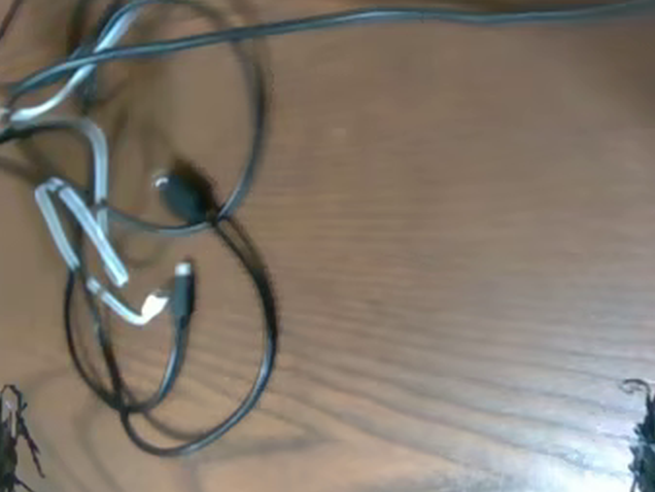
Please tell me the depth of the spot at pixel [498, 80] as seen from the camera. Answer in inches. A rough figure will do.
8 inches.
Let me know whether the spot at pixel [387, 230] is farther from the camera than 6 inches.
Yes.
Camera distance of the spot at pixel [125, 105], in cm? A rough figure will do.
37 centimeters.
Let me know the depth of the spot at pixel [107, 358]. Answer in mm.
376 millimeters.
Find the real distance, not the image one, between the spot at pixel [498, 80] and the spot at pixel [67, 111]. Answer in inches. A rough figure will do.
12 inches.
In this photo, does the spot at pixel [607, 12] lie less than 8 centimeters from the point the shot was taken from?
No.
